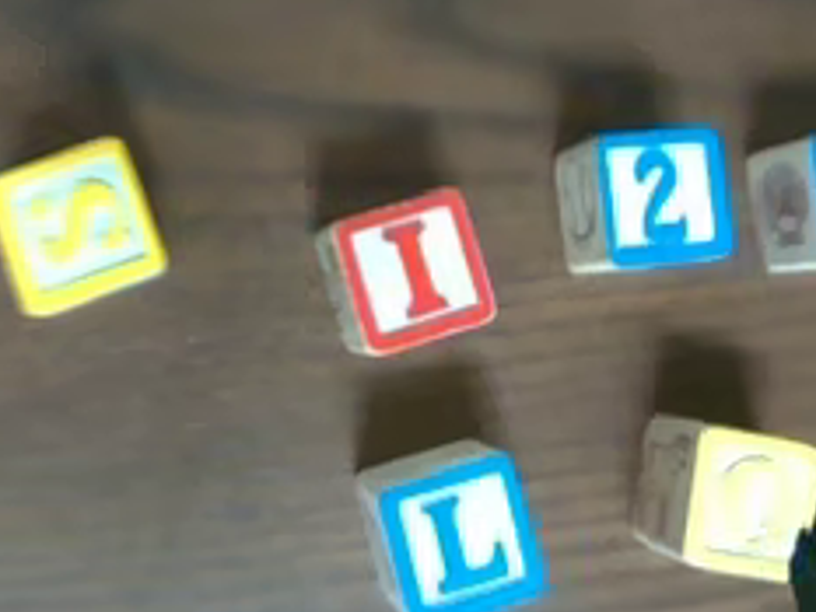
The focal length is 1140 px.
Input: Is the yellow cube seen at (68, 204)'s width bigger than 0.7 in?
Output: Yes
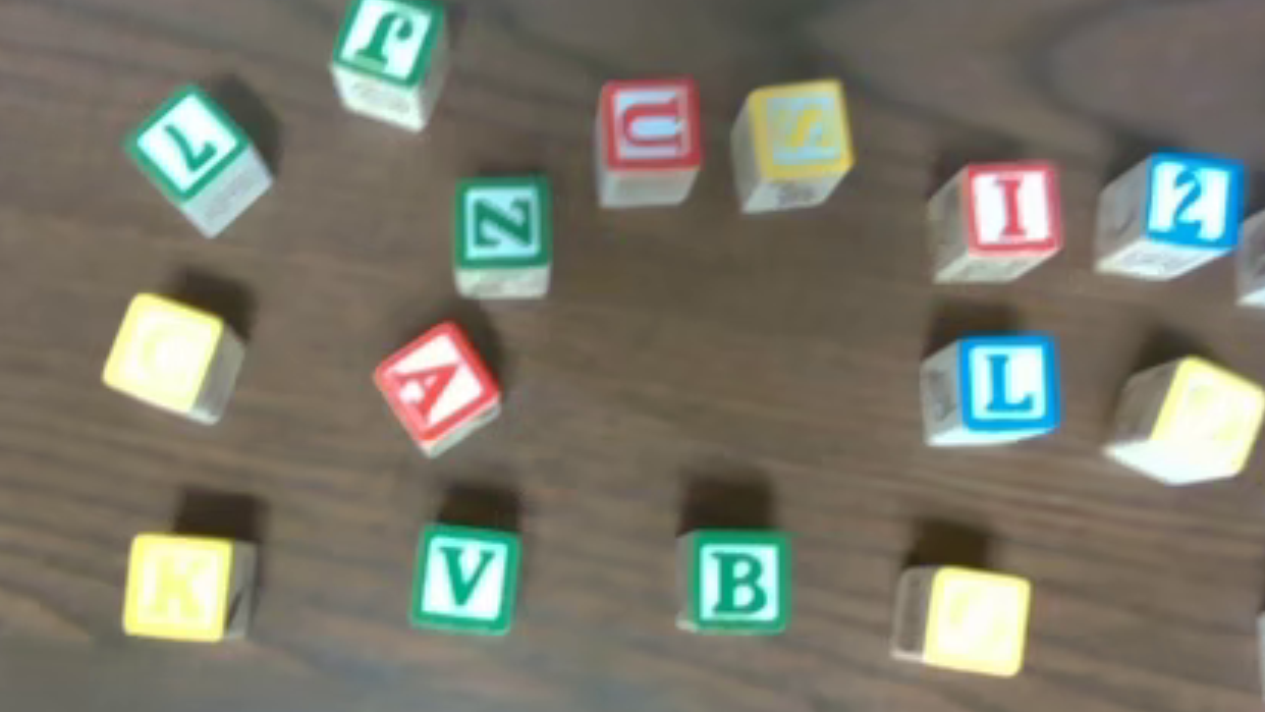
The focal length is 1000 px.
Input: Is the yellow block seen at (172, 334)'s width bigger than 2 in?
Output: No
